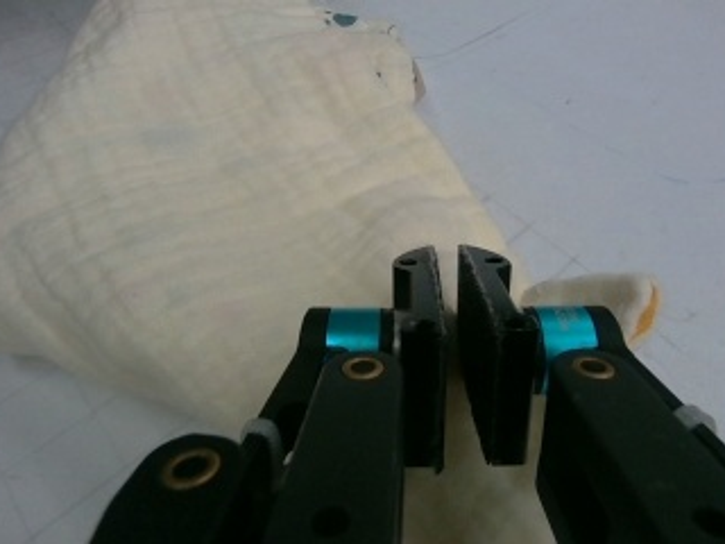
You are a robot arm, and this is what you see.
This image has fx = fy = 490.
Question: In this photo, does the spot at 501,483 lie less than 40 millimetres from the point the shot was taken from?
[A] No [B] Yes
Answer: A

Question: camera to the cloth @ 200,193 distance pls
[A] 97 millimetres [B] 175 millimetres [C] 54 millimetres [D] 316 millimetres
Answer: B

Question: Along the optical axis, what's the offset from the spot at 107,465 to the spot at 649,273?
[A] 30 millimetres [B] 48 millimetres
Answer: A

